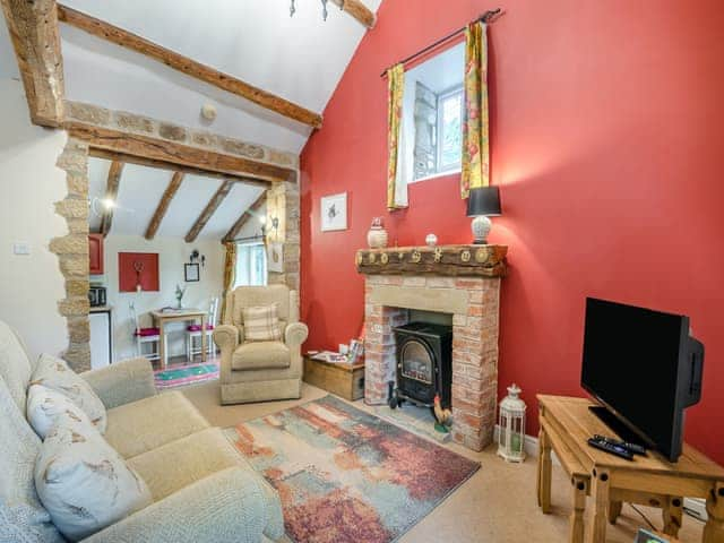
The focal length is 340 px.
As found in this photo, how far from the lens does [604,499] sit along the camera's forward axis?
1.21m

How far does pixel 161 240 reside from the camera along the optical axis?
19.5 feet

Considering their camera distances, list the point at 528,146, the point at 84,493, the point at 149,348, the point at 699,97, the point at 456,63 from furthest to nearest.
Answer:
the point at 149,348, the point at 456,63, the point at 528,146, the point at 699,97, the point at 84,493

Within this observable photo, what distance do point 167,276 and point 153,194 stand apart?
160 cm

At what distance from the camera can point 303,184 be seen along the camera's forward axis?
14.1 ft

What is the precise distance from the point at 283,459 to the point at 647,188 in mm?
2683

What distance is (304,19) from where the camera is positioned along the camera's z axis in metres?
3.21

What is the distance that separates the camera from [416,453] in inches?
90.6

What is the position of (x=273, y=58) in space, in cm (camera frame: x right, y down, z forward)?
(-86, -205, 330)

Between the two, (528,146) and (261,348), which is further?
(261,348)

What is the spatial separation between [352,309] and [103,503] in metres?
2.86

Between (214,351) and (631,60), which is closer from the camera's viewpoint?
(631,60)

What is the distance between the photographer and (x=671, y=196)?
180 centimetres

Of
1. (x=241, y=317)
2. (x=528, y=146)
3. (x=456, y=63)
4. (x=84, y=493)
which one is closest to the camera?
(x=84, y=493)

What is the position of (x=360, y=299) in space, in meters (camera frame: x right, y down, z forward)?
(-0.02, 0.29, 3.59)

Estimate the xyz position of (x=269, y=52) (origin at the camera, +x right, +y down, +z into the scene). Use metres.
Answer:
(-0.87, -2.08, 3.25)

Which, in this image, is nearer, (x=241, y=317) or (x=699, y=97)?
(x=699, y=97)

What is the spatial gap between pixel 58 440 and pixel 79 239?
2.60 meters

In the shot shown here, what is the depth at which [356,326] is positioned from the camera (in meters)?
3.64

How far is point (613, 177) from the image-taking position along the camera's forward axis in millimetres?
1989

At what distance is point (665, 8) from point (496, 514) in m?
2.80

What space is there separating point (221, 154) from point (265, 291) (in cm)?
156

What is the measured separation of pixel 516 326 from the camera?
2420mm
